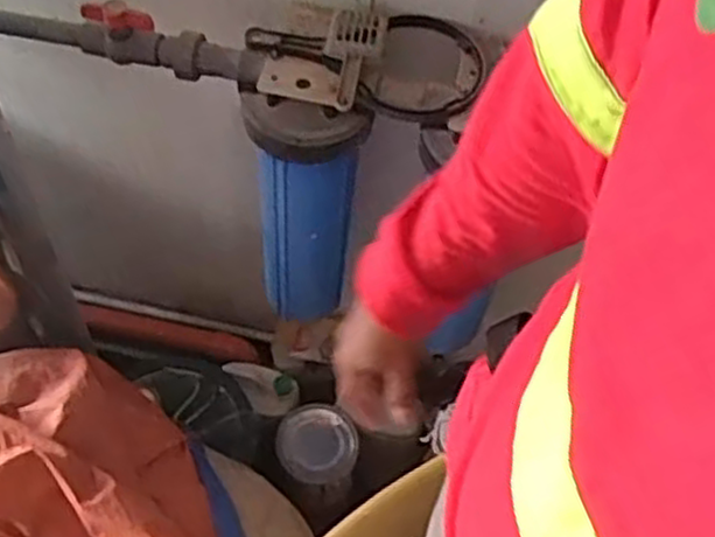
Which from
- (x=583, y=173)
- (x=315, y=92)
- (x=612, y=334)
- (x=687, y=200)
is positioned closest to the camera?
(x=687, y=200)

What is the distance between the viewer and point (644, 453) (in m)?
0.27

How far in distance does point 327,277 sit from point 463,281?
0.84m

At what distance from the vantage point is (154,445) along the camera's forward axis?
1.37 meters

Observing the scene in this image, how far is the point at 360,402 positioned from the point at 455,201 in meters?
0.24

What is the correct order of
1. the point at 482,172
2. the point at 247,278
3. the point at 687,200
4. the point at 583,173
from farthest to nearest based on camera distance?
1. the point at 247,278
2. the point at 482,172
3. the point at 583,173
4. the point at 687,200

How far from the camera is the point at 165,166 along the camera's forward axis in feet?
5.07

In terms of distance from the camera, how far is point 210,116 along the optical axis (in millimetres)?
1470

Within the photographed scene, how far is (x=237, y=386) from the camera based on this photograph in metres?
1.69

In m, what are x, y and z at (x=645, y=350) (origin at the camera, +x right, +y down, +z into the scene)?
(0.086, 0.024, 0.261)

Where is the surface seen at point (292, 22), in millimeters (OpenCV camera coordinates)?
(-87, -325, 1136)

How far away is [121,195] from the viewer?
1574 mm

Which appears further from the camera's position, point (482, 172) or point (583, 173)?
point (482, 172)

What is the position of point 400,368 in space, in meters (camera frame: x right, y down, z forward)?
(0.033, 0.077, 0.671)

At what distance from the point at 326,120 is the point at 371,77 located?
0.08m

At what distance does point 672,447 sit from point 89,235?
4.941 ft

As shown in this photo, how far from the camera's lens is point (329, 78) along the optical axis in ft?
3.56

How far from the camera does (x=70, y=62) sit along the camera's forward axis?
51.43 inches

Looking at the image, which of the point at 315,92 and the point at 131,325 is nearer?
the point at 315,92

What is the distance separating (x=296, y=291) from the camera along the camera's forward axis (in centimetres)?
142.2

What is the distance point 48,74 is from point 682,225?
125.1 centimetres

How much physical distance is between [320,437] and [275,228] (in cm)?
61.9

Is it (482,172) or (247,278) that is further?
(247,278)
